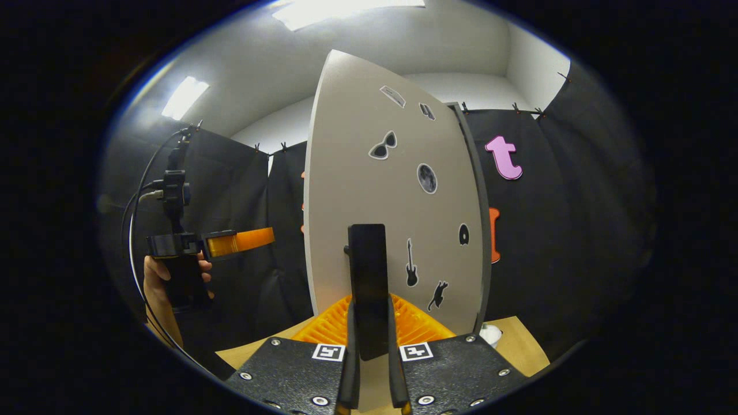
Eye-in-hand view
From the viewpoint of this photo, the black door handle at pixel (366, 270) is 13cm away.
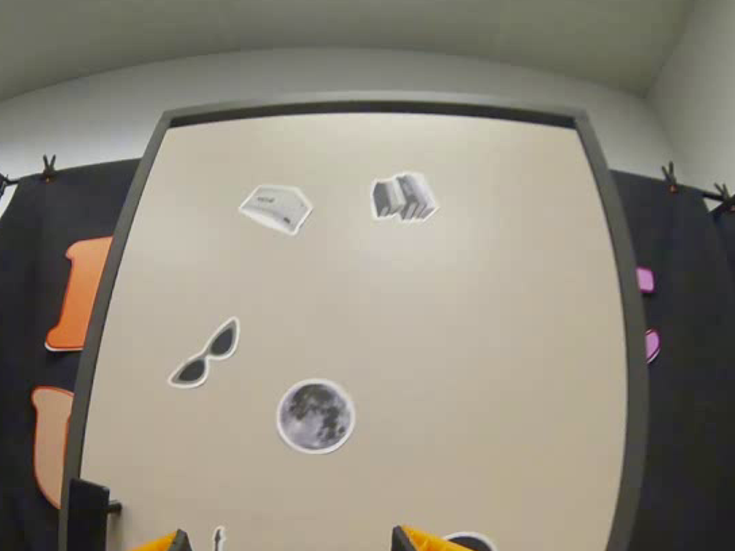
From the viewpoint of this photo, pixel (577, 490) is 22cm away.
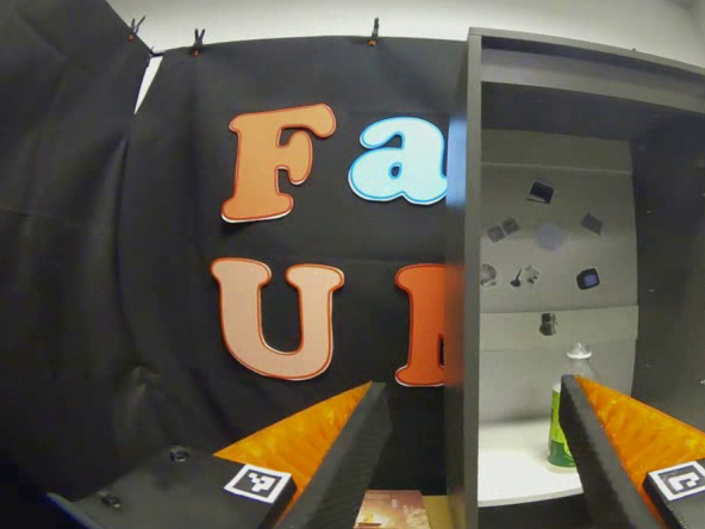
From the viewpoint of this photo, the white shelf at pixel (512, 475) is 40cm away.
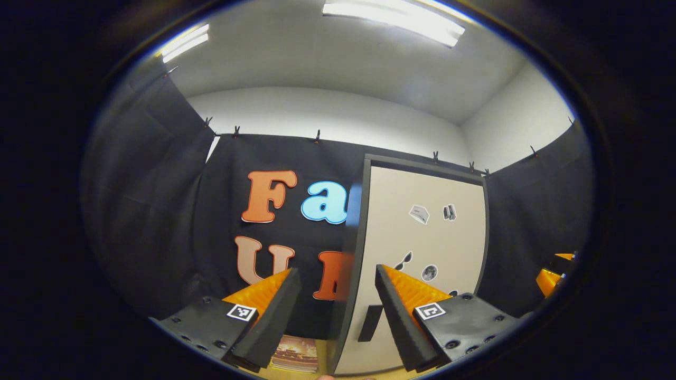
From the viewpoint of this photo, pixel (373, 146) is 93cm away.
